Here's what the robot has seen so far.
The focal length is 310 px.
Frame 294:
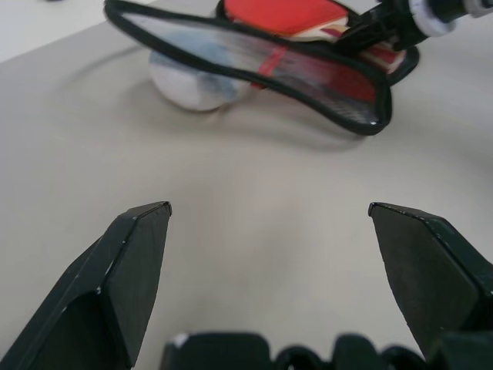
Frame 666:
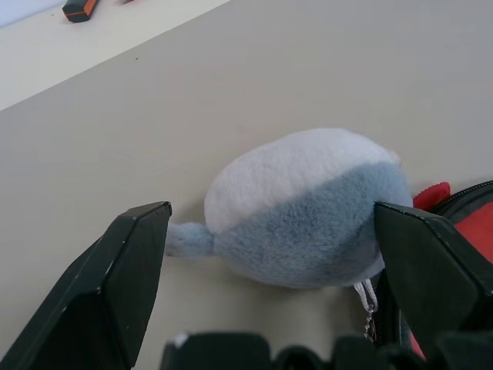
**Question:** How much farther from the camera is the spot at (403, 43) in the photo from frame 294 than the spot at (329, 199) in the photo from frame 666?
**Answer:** 19.8 centimetres.

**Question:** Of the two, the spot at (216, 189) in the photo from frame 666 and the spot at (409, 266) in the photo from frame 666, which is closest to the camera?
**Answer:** The spot at (409, 266) in the photo from frame 666.

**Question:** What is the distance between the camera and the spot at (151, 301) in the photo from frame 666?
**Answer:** 8.2 centimetres.

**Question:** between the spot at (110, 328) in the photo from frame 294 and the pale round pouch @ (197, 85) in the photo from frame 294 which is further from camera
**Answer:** The pale round pouch @ (197, 85) in the photo from frame 294.

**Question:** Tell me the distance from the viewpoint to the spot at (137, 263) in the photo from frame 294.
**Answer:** 7.1 centimetres.

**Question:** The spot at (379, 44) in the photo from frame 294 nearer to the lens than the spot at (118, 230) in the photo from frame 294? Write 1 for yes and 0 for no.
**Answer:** 0

